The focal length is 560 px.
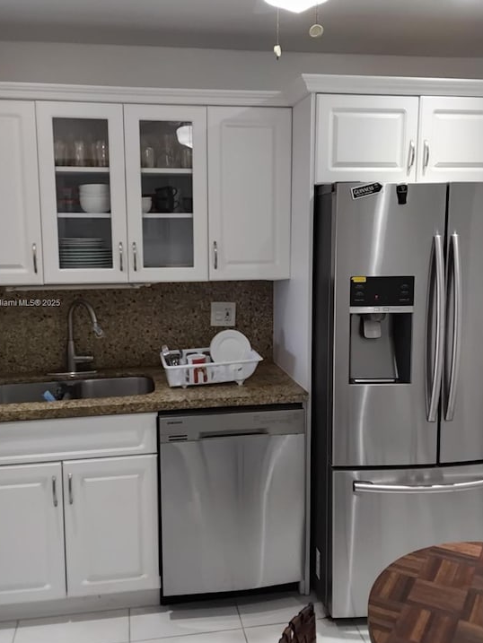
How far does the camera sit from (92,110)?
94.2 inches

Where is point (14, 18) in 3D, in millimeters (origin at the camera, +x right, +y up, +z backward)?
(-964, 1290, -2318)

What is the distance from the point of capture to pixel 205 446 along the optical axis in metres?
2.34

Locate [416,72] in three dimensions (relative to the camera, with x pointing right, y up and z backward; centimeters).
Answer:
(92, 131, -291)

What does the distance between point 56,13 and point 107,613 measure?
100 inches

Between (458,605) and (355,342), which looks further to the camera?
(355,342)

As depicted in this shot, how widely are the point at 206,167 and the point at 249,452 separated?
1.28 m

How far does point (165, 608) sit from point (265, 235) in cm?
171

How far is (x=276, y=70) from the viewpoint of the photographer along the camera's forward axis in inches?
109

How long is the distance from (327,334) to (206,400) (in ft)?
1.86

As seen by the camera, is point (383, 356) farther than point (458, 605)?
Yes

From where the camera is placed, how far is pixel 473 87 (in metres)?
2.33

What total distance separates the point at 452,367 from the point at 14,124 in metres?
2.07

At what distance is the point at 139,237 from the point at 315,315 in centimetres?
87

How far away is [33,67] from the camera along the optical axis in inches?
102

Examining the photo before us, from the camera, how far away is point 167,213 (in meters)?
2.55

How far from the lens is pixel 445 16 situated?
95.4 inches

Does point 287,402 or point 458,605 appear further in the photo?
point 287,402

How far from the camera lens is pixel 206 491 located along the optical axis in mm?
2362

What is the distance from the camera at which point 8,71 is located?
8.43 ft

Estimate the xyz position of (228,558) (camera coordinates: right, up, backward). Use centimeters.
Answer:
(-6, -101, -242)
